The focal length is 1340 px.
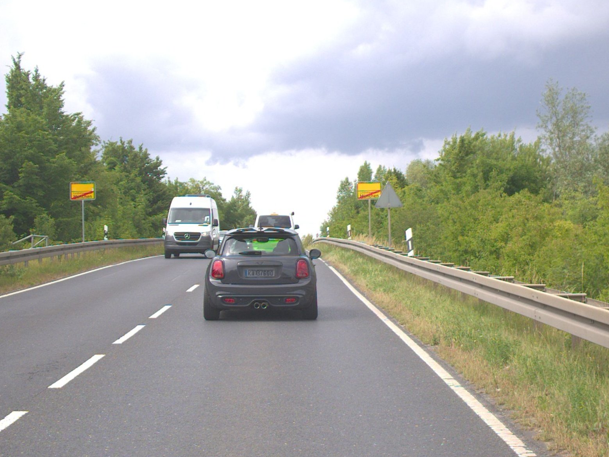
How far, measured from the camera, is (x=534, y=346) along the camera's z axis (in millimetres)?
13640

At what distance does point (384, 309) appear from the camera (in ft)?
74.9

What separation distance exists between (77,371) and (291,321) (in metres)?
6.96

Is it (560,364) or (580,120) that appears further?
(580,120)

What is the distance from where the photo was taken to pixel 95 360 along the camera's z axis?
571 inches

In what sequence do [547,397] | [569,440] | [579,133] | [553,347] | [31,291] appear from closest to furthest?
[569,440] < [547,397] < [553,347] < [31,291] < [579,133]

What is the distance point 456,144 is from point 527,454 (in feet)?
210

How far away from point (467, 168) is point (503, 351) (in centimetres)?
4625

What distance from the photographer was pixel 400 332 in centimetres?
1816

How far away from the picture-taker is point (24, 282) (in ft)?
100

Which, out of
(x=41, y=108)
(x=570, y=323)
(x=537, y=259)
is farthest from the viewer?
(x=41, y=108)

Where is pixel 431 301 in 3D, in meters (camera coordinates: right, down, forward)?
(2.06, 1.19, 21.78)

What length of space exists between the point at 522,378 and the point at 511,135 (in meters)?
62.0

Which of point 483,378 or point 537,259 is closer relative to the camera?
point 483,378

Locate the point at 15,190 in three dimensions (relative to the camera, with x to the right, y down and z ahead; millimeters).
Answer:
(-12634, -1653, 58357)

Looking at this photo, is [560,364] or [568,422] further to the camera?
[560,364]

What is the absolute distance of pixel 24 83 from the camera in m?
63.0

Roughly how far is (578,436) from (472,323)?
26.6 feet

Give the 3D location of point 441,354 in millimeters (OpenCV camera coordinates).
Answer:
(1545, 1413, 15112)

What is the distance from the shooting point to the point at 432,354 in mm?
15047

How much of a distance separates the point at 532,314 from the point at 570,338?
453mm

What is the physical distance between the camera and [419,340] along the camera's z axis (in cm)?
1680

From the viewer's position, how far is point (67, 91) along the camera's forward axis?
59.0m
